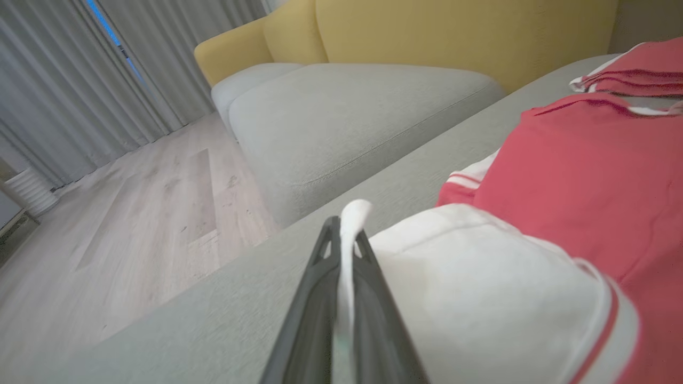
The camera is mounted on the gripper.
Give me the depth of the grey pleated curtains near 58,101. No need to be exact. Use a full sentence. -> The grey pleated curtains near 58,101 are at a depth of 2453 mm.
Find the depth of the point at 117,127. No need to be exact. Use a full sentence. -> The point at 117,127 appears at a camera distance of 2758 mm.
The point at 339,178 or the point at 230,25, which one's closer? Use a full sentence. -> Between the point at 230,25 and the point at 339,178, the one that comes first in depth is the point at 339,178.
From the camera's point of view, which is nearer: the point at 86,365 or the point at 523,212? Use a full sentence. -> Of the two, the point at 86,365 and the point at 523,212, the one nearest the camera is the point at 523,212.
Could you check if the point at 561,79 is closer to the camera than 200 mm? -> Nope.
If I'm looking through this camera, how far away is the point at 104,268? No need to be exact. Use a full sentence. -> From the viewpoint of this photo, the point at 104,268 is 1130 mm away.
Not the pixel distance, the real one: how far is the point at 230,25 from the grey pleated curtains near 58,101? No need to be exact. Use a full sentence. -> The distance of the point at 230,25 from the grey pleated curtains near 58,101 is about 1907 mm.
